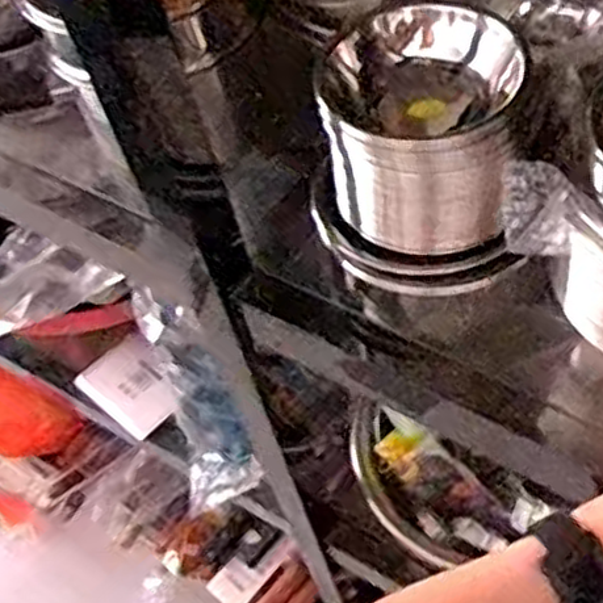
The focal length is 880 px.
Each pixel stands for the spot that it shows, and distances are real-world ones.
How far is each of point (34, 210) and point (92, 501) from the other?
0.81 meters

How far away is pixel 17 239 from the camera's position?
3.034 ft

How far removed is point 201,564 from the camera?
1460mm

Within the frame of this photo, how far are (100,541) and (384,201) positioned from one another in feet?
3.69

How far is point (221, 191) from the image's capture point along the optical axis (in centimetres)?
68.1

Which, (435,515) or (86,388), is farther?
(86,388)

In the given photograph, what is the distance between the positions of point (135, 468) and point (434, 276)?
102.0cm

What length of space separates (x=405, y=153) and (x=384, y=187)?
0.06m

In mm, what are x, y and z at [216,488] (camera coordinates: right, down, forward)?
(-93, 213, 1040)

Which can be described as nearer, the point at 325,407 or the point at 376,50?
the point at 376,50

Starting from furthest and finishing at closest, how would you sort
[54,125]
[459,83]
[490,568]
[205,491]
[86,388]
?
[86,388]
[205,491]
[54,125]
[459,83]
[490,568]

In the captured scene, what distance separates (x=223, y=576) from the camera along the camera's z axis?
4.741 feet

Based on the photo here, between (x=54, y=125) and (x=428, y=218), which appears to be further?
(x=54, y=125)

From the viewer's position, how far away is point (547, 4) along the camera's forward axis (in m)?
0.64

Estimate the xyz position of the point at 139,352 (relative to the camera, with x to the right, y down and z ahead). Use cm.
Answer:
(-20.3, 6.6, 119.4)

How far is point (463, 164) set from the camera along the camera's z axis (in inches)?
20.48

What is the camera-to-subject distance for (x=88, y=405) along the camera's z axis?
1.19 meters

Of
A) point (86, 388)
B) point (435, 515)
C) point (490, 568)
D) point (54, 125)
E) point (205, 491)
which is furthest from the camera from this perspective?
point (86, 388)

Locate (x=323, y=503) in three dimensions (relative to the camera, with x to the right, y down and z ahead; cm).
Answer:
(2.8, 22.4, 98.8)

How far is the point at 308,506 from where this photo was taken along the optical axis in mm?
1002

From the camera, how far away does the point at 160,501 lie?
150.1cm

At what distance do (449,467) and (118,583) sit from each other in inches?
34.08

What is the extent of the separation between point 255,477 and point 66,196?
1.240 ft
